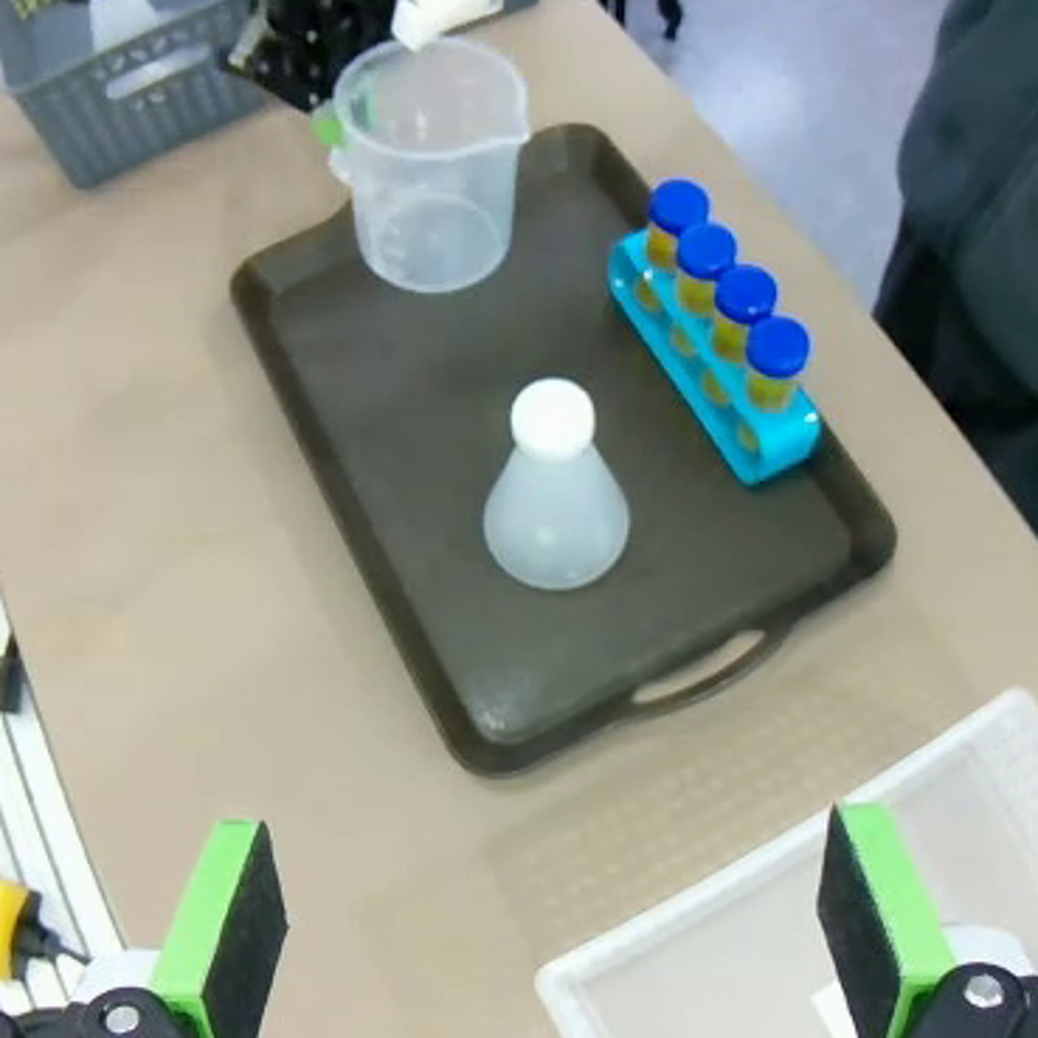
> quick one: x, y, z of the translucent white conical flask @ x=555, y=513 from the camera in meters? axes x right, y down, z forward.
(0.010, -0.017, 0.528)
